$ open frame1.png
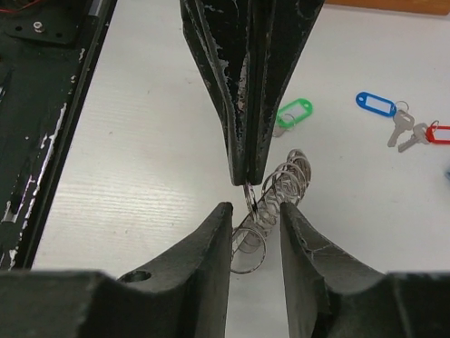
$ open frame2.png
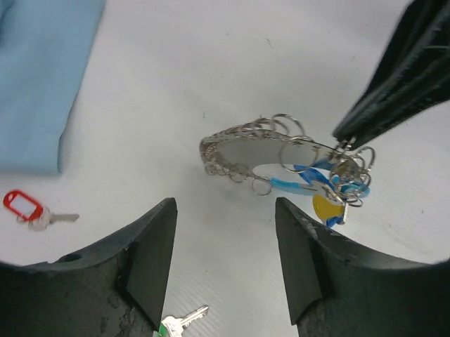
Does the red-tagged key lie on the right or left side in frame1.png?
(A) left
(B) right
B
